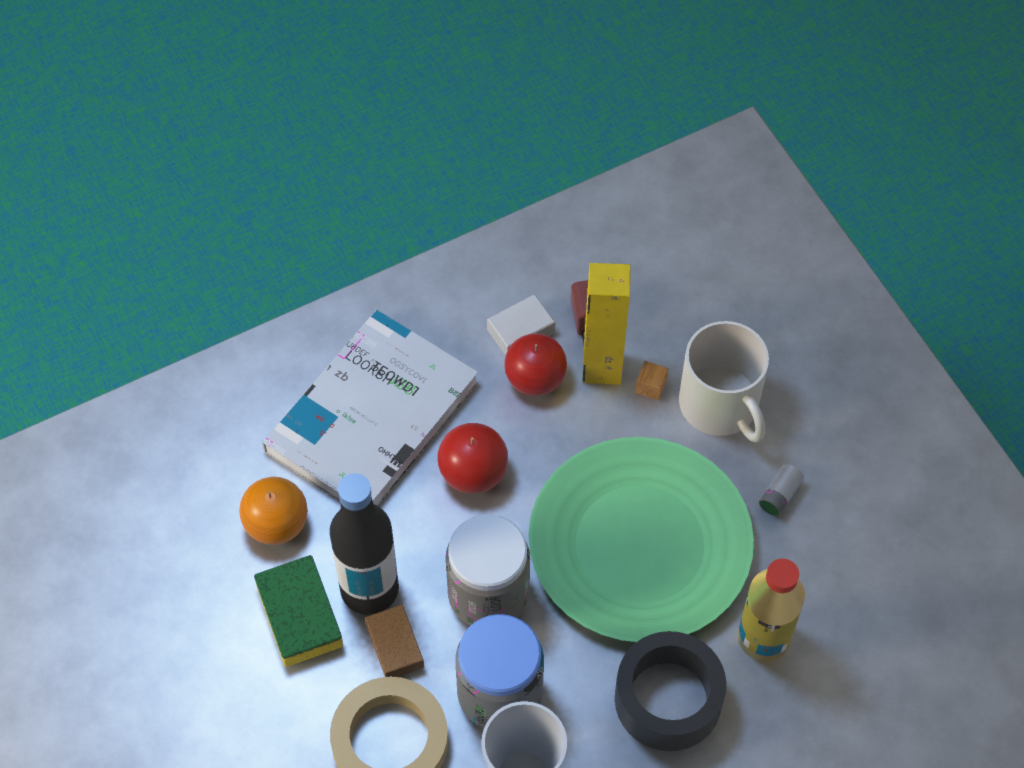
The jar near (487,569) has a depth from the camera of 6 ft.
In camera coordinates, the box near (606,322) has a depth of 7 ft.
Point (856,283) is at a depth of 7 ft.
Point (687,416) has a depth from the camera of 7 ft.
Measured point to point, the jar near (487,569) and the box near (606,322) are 1 ft apart.
